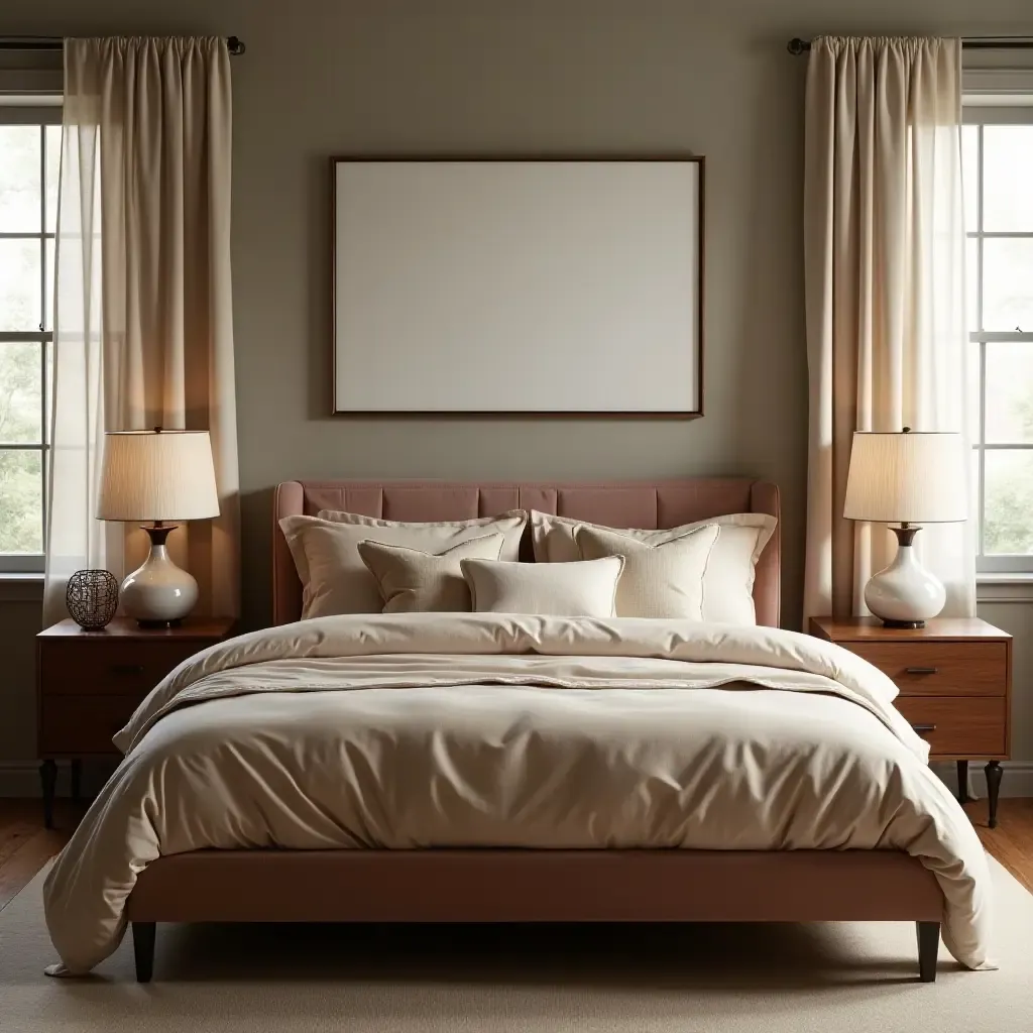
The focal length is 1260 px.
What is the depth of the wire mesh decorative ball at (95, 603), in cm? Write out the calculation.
Opposite edges: (92, 569), (92, 630)
Real size ≈ 21.4 cm
Size in the image = 630 - 569 = 61 px
Distance = focal length · real size / size in the image = 1260 · 21.4 / 61 = 442.0 cm
